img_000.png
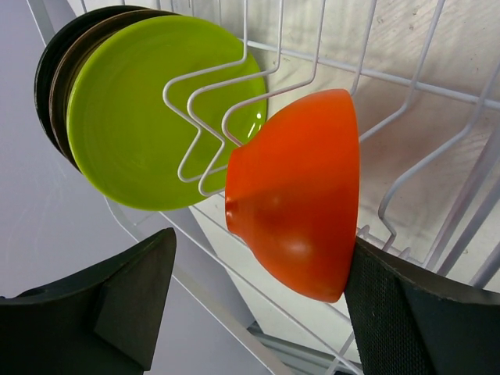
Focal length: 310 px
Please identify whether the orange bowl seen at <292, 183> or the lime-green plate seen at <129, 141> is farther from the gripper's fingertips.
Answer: the lime-green plate
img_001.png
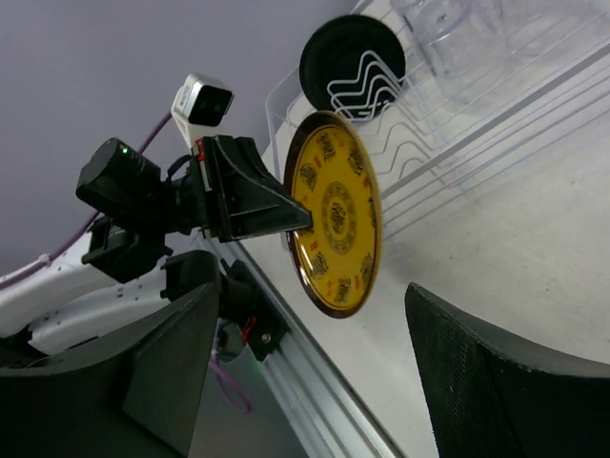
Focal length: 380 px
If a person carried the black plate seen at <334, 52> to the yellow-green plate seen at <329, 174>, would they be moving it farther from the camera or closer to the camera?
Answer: closer
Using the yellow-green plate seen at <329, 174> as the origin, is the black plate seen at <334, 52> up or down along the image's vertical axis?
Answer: up
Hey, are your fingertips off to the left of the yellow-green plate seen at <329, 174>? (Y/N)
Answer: Y
